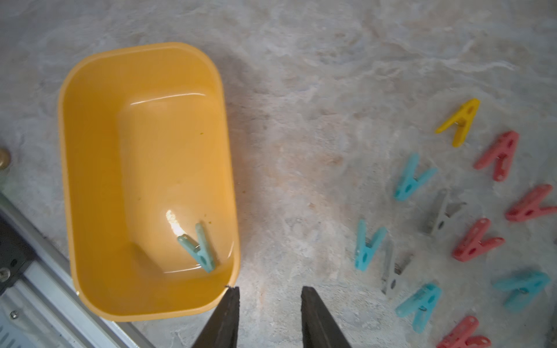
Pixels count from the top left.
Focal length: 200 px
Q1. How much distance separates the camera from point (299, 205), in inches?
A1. Around 9.8in

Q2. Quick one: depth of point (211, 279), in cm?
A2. Around 24.0cm

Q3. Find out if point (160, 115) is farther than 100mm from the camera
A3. Yes

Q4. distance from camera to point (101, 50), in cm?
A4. Around 27.0cm

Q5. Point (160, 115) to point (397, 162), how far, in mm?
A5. Around 312mm

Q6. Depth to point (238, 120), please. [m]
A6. Around 0.257m

